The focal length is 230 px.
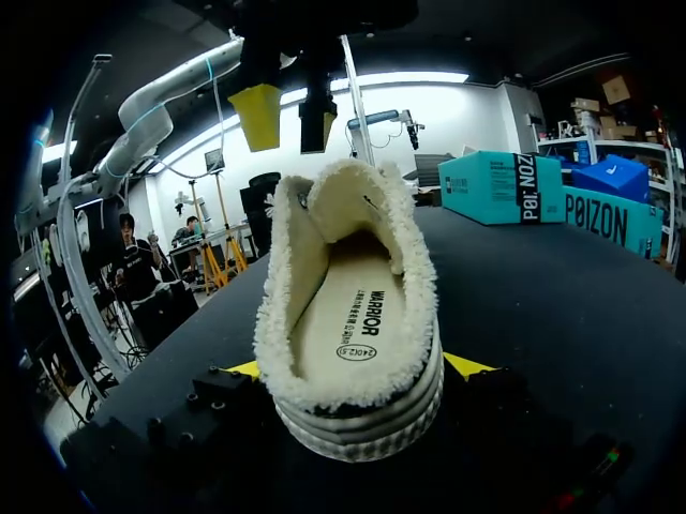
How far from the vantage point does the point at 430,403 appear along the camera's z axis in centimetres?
6.5

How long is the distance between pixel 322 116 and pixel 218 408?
0.193 meters

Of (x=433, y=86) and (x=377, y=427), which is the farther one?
(x=433, y=86)

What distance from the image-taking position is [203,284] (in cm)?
300.9

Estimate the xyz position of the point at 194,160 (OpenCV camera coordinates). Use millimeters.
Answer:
(-3266, -2268, 3227)

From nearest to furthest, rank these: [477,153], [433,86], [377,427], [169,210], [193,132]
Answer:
[377,427] → [477,153] → [433,86] → [193,132] → [169,210]

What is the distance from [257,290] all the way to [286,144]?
12.090ft

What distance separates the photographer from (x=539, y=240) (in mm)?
268

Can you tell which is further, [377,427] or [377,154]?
[377,154]

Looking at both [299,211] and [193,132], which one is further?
[193,132]

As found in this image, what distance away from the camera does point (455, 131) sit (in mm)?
2826

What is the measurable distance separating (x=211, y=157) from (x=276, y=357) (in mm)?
3410

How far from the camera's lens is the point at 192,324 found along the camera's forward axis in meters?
0.191

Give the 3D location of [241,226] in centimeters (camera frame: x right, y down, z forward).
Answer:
(-158.3, -63.6, 276.1)

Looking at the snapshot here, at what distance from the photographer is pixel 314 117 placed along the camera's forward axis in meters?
0.145

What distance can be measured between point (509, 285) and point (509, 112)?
4.435m

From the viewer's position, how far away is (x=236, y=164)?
324.5 cm

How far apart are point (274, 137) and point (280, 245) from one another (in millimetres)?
57

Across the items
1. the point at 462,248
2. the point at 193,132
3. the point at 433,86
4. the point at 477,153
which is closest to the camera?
the point at 462,248

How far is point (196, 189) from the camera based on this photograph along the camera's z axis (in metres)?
3.258

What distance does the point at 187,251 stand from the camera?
2882 millimetres

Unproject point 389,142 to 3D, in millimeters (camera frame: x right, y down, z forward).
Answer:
(491, -1961, 2974)

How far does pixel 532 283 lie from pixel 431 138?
11.871 feet
